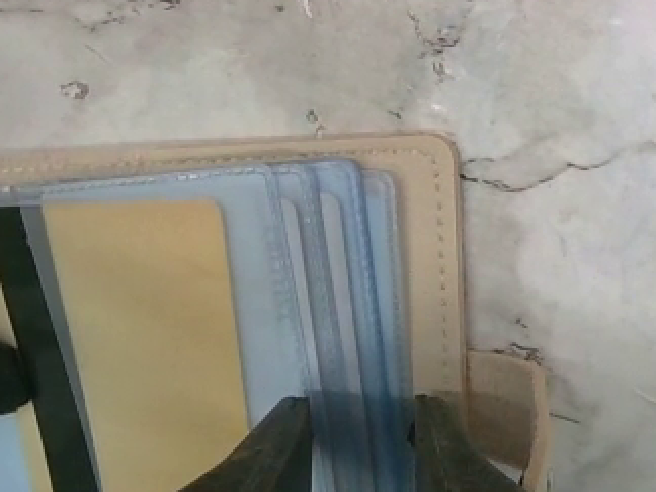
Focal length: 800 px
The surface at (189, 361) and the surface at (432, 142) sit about six centimetres from each other.
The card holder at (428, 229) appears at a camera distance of fourteen centimetres.
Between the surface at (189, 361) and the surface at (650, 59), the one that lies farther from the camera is the surface at (189, 361).
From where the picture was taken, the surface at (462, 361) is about fifteen centimetres away.
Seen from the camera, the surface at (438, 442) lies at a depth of eleven centimetres.
